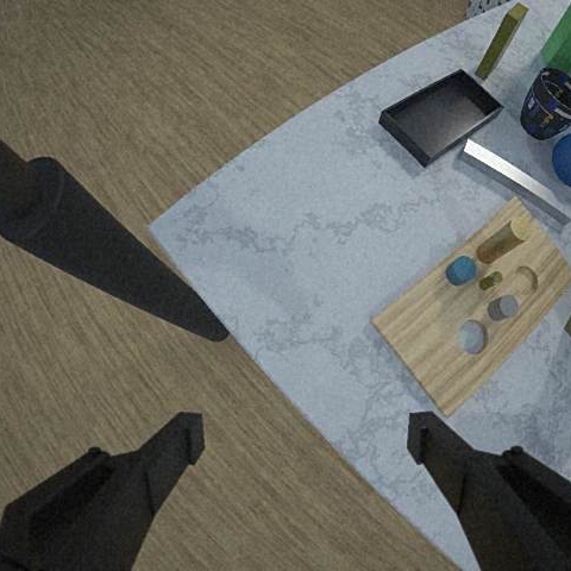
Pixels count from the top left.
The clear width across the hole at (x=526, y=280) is 2.6 cm.
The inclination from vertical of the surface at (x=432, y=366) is 90°.
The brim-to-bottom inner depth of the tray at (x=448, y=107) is 1.5 cm.
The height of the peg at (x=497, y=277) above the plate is 2.3 cm.
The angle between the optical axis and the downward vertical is 14°.
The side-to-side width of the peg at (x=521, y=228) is 1.8 cm.
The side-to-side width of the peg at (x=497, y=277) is 0.9 cm.
